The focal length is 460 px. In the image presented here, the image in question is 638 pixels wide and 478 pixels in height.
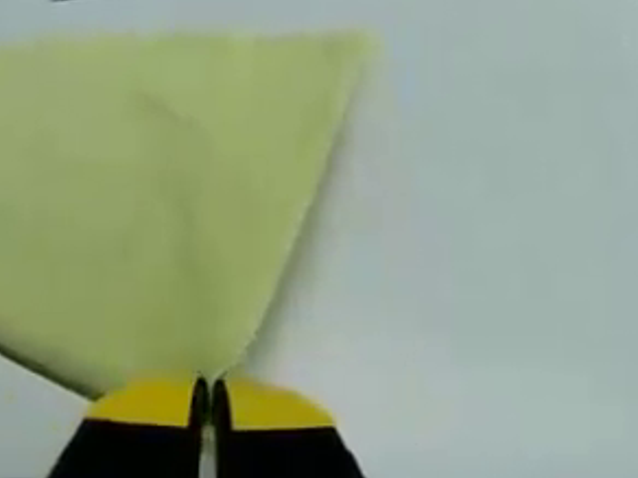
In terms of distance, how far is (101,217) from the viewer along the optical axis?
0.169m

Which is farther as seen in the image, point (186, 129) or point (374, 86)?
point (374, 86)

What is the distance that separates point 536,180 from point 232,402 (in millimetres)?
148

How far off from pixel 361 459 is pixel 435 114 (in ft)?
0.504

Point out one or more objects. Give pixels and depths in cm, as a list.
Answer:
- garment [99,175]: 18.5 cm
- round white table [569,239]: 15.9 cm

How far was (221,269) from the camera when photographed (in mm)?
151

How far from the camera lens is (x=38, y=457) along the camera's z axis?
114 mm

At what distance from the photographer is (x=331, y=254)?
163 millimetres

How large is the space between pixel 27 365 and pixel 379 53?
233 millimetres

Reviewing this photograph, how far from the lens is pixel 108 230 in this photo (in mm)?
165

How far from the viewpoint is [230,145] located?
0.629 ft

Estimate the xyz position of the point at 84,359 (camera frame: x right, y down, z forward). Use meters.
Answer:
(-0.073, 0.042, 0.132)

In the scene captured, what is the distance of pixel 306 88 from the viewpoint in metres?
0.218

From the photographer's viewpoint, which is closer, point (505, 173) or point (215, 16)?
point (505, 173)

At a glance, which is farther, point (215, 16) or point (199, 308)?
point (215, 16)

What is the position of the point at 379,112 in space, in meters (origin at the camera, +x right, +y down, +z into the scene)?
(0.030, -0.058, 0.212)

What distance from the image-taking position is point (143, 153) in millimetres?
191

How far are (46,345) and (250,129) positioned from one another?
0.405 ft
